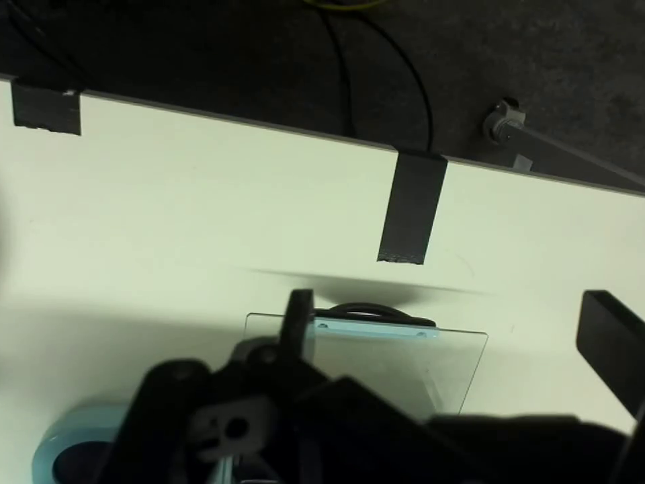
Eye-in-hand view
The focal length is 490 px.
Query: Which lies at the greater depth: the surface at x=621, y=133 or the surface at x=226, y=450?
Result: The farther one is the surface at x=621, y=133.
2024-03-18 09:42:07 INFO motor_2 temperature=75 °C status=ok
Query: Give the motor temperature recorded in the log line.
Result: 75 °C
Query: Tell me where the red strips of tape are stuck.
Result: The tape strips are black, not red; they're at the table's edge
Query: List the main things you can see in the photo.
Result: White table, black tape, cables, clear panel, black gripper, light blue object
Query: Compute the depth of the surface at x=201, y=127 in camera coordinates. Give it in centimetres.
Result: The depth is 43.1 cm.
Query: Let me know the depth of the point at pixel x=400, y=366. Give it in centimetres.
Result: Estimated at 56.7 cm.
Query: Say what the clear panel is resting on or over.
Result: The white tabletop
